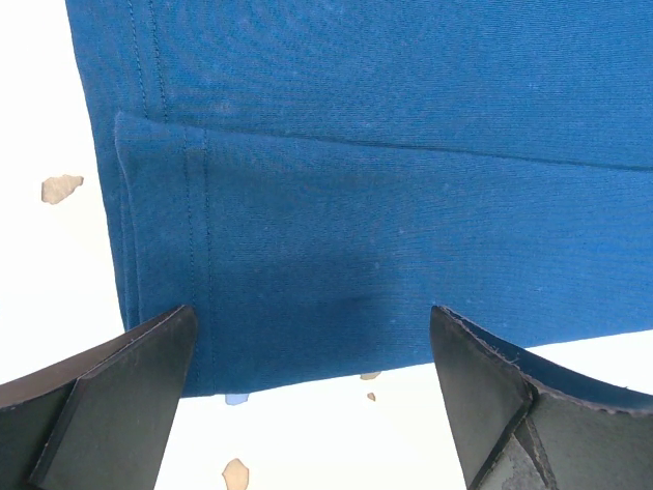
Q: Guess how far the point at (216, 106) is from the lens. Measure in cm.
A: 14.5 cm
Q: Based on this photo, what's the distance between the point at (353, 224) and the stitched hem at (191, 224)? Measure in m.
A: 0.064 m
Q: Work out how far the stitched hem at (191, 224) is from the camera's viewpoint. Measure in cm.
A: 15.1 cm
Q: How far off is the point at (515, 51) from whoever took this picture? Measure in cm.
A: 16.8 cm
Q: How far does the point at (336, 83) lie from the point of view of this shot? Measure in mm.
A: 153 mm
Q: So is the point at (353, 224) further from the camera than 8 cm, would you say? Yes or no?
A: Yes
